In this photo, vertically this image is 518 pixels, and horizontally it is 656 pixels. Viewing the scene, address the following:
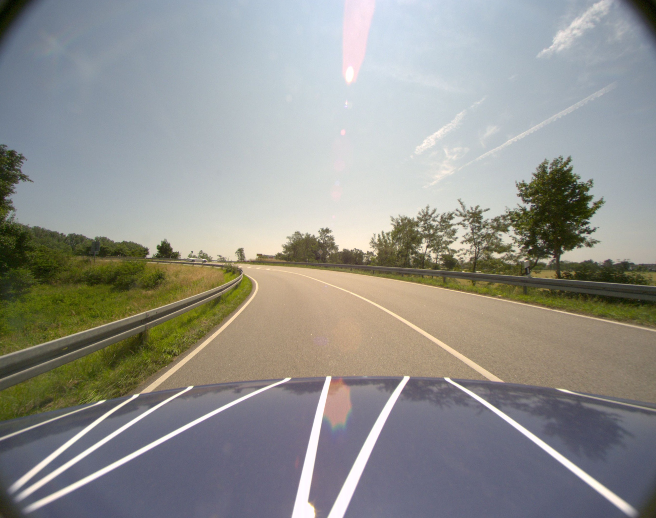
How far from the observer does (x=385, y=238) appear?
29236 millimetres

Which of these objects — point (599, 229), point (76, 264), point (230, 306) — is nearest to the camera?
point (230, 306)

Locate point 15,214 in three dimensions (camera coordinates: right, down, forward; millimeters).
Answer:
(-30376, -4545, 22311)

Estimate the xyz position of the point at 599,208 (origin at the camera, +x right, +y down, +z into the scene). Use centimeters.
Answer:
(1245, -245, 1061)

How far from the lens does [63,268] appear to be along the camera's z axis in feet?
142

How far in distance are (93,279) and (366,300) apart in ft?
167

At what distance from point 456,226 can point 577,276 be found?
35.1 ft

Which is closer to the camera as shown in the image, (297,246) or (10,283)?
(10,283)

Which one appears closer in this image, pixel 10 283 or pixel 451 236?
pixel 451 236

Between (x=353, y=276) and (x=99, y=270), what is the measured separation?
47949 mm

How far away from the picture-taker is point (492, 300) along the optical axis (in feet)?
26.2

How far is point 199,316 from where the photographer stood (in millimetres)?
6536

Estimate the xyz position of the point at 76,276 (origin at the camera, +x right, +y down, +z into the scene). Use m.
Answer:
(-45.18, 2.73, 41.12)

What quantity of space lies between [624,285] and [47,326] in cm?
3162

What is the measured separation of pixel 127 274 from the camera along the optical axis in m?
36.5

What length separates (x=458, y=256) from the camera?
17.8m

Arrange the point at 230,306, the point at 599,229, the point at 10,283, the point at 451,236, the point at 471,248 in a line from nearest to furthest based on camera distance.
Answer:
the point at 230,306 < the point at 599,229 < the point at 471,248 < the point at 451,236 < the point at 10,283

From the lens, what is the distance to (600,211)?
10.7m

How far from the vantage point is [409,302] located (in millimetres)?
8203

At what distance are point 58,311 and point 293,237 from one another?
117ft

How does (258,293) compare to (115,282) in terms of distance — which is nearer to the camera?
(258,293)

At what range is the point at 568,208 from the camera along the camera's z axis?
976 centimetres

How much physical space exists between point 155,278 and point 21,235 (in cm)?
1224
